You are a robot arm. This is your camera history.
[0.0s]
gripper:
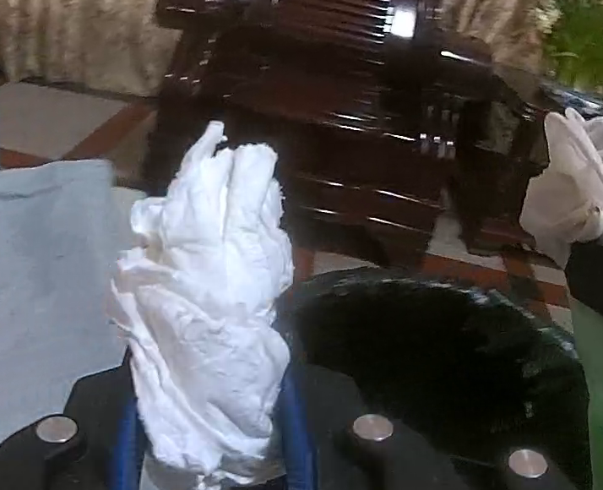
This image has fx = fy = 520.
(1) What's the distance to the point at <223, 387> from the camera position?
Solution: 9.1 cm
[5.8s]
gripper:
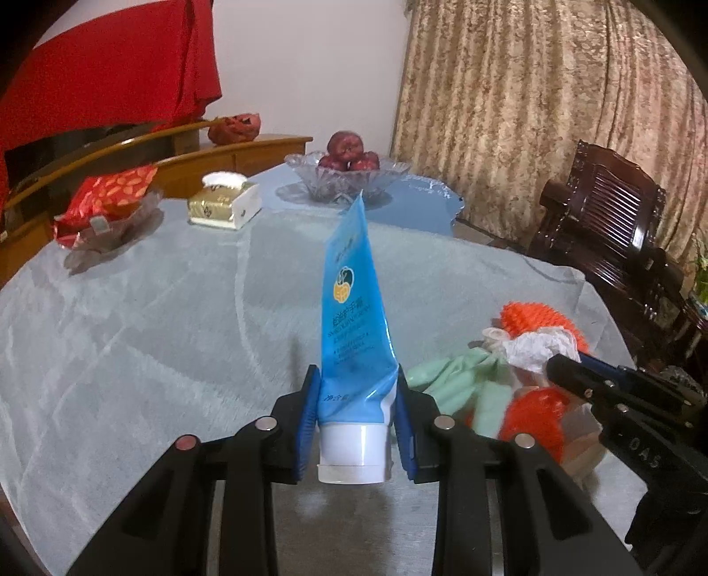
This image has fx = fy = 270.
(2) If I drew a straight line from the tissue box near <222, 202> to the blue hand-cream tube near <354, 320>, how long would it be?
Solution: 38.2 cm
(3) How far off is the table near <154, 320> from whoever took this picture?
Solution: 23.0 cm
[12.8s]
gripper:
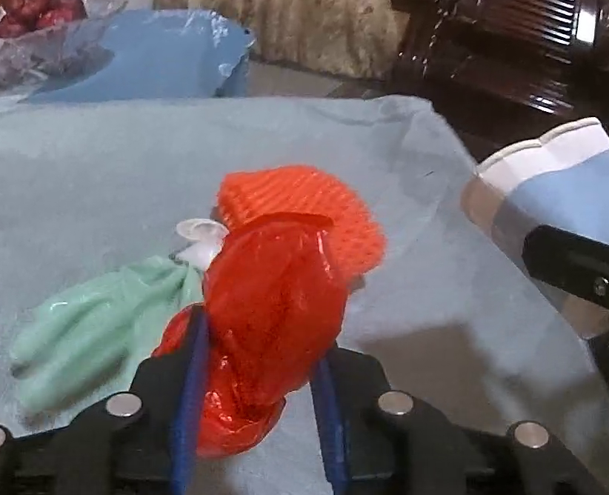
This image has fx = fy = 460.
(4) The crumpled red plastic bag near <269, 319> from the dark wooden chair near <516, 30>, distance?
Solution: 174.3 cm
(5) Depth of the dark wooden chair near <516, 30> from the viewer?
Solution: 141.7 cm
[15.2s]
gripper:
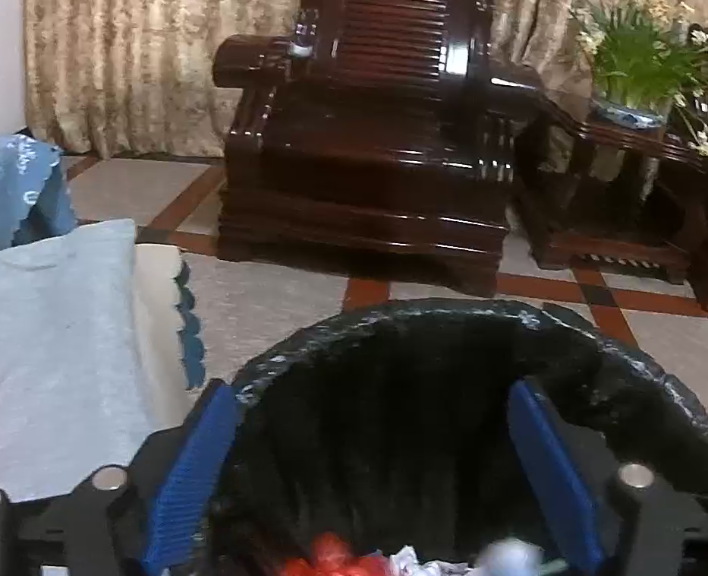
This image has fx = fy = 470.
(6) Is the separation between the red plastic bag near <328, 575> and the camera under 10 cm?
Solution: No
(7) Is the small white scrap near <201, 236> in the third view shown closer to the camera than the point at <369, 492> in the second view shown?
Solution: No
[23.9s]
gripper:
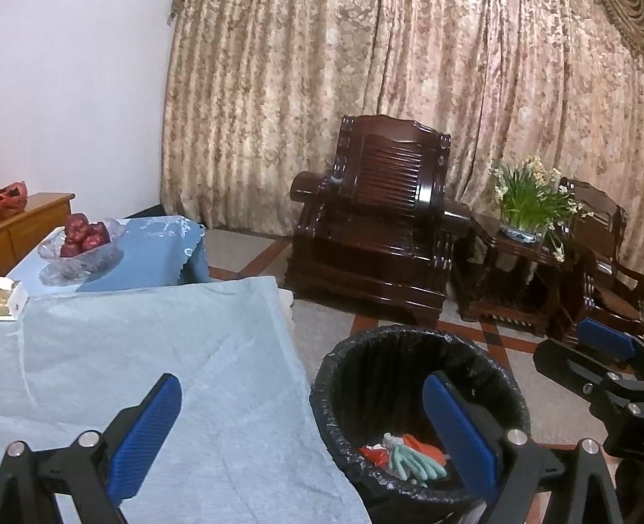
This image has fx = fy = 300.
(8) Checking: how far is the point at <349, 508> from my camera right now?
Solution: 23.5 cm
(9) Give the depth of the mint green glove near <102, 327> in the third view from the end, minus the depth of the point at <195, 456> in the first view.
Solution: 12.1 cm
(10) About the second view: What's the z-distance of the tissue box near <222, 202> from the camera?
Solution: 38.0 cm
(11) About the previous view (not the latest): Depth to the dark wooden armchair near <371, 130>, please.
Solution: 130.5 cm
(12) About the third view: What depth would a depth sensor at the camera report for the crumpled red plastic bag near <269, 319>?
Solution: 9.8 cm
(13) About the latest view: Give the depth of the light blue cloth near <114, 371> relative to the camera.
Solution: 35.8 cm
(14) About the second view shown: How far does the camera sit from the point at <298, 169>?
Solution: 49.1 cm
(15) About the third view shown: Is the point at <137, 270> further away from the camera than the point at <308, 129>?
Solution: No
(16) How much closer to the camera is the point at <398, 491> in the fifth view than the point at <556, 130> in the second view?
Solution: 92.7 cm
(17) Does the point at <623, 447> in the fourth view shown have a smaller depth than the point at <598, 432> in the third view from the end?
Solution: No
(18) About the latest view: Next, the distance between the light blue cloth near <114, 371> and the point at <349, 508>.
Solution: 38.3 cm
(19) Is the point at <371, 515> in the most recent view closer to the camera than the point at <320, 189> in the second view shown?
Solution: Yes
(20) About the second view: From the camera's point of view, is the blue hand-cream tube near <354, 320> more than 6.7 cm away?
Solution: Yes
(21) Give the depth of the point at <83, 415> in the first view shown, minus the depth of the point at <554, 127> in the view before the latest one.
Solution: -154.0 cm
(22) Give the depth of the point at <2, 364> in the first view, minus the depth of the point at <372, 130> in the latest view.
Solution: -147.9 cm
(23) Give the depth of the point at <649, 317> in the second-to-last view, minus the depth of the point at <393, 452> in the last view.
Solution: 75.1 cm
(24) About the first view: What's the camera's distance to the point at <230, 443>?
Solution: 8.8 cm
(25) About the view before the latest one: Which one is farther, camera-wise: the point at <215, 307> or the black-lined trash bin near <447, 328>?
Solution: The point at <215, 307>
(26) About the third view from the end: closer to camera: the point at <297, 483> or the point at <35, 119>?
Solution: The point at <297, 483>
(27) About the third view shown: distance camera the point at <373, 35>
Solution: 191.0 cm
